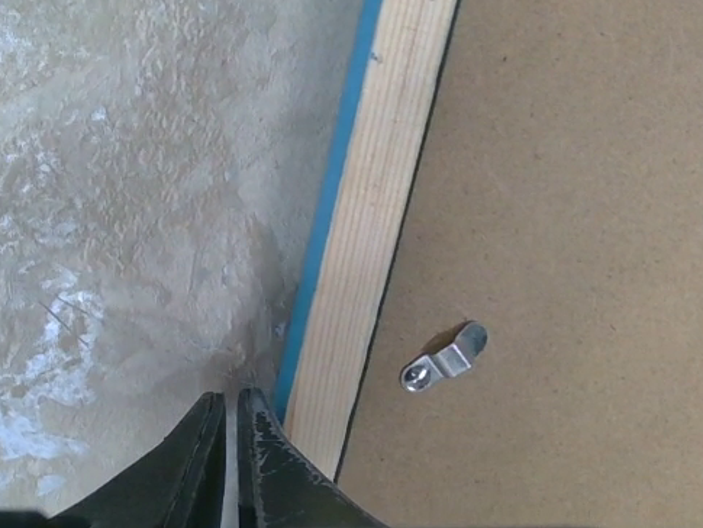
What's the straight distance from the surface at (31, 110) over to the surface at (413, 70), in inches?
That's roughly 3.2 inches.
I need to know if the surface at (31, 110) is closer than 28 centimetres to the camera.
Yes
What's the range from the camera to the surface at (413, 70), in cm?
Estimated at 12.4 centimetres.
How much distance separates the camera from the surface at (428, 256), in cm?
That's 14.9 centimetres.
